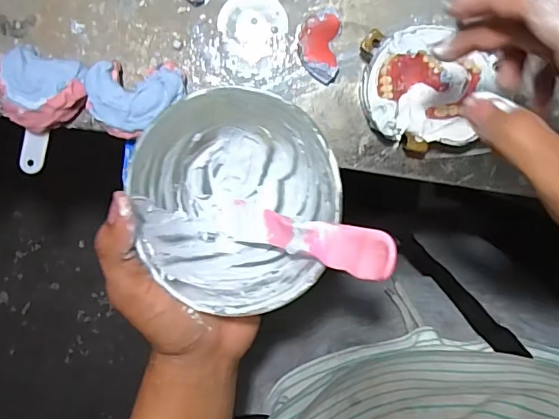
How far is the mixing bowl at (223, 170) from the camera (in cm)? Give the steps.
Edge pixels: (233, 86), (233, 316)
Physical size: about 15.4 cm
Size in pixels = 316 - 86 = 230 px
Focal length: about 470 px
Distance = focal length * physical size / size in pixels = 470 * 15.4 / 230 = 31.5 cm
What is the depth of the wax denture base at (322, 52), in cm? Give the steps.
Edge pixels: (328, 11), (323, 85)
Physical size: about 6.2 cm
Size in pixels = sqrt((328 - 323)^2 + (85 - 11)^2) = 74 px
Distance = focal length * physical size / size in pixels = 470 * 6.2 / 74 = 39.4 cm
